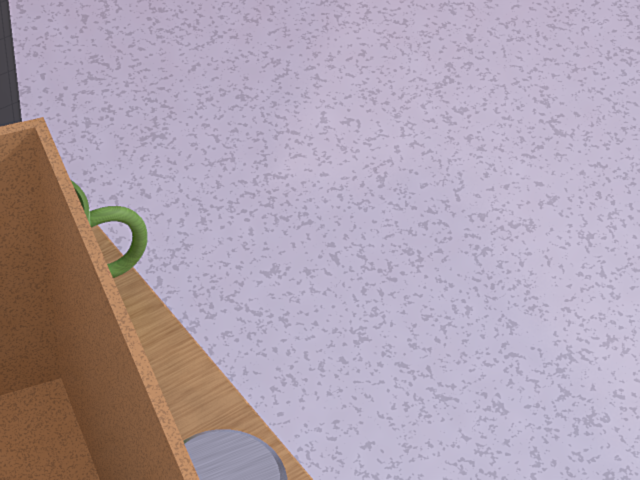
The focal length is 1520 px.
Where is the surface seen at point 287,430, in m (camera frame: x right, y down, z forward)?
(-0.044, 0.257, 2.059)

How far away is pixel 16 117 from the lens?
111.5cm

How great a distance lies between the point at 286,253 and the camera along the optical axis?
2.273 m

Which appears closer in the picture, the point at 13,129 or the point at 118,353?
the point at 118,353

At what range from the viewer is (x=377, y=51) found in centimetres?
259.4

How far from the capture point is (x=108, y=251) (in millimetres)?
1031

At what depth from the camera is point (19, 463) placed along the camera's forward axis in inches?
35.82

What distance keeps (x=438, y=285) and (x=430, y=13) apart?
62.7 cm

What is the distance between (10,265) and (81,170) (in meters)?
1.517

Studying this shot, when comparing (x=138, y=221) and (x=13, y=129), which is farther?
(x=138, y=221)

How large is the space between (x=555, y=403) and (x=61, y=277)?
1.376m

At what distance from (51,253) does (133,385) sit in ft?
0.544

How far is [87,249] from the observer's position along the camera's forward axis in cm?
73.9

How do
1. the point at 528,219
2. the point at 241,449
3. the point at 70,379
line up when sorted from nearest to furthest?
the point at 241,449 → the point at 70,379 → the point at 528,219

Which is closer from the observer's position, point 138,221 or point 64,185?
point 64,185

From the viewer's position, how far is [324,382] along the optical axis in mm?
2117

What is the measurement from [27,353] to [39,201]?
0.423 ft

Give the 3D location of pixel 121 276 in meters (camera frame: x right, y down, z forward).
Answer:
(-0.132, 0.024, 1.017)

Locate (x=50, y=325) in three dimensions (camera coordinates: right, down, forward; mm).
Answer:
(-162, 51, 913)

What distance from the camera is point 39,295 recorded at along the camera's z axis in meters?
0.890

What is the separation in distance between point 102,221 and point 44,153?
164mm

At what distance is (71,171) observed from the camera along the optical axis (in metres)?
2.358

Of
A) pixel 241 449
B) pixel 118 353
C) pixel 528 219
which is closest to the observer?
pixel 118 353
